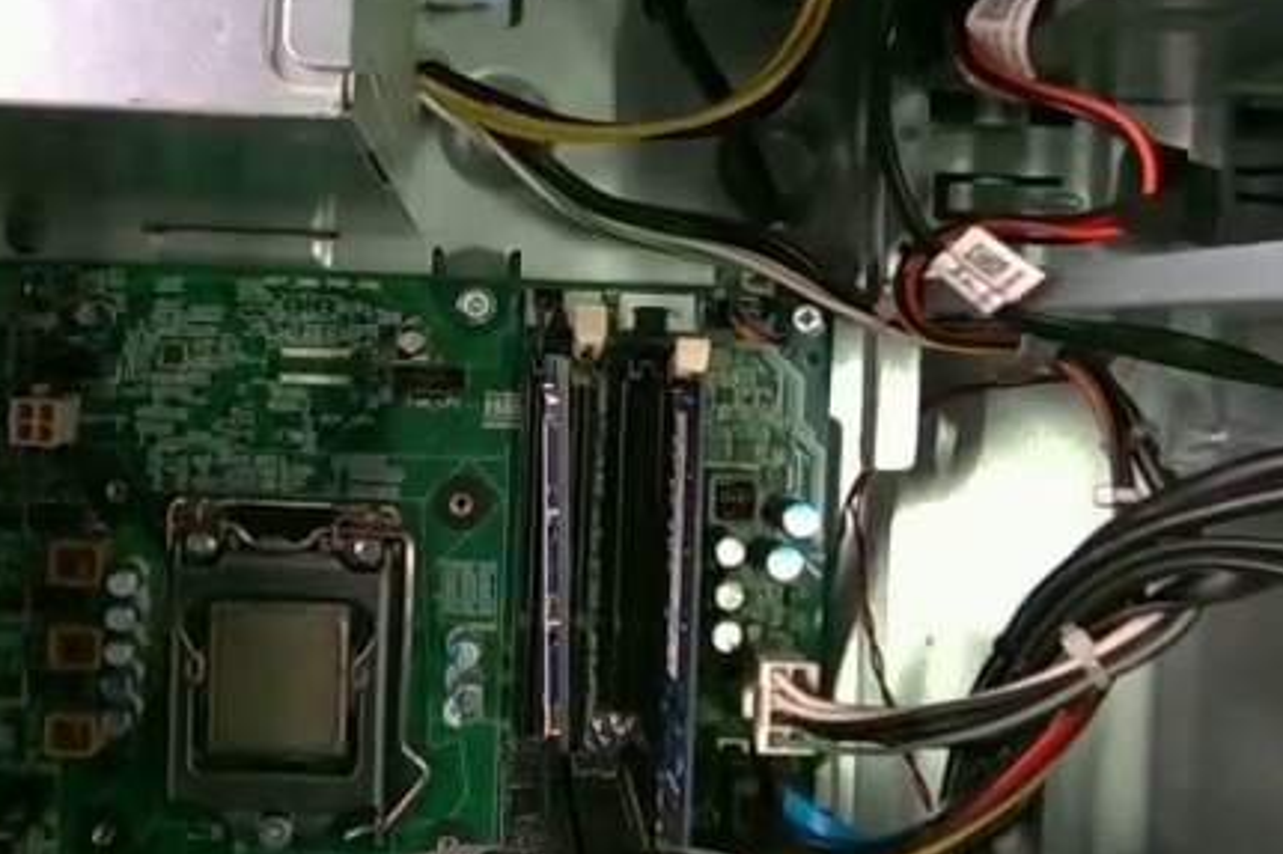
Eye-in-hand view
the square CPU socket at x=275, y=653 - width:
3 centimetres
